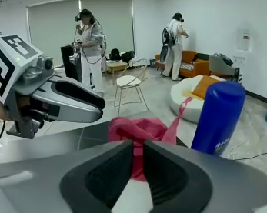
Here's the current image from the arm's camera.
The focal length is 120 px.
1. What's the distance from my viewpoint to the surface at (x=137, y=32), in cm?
320cm.
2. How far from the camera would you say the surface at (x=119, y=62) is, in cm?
292cm.
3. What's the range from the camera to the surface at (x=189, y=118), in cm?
136cm.
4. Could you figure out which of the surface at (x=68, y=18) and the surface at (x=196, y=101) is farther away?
The surface at (x=68, y=18).
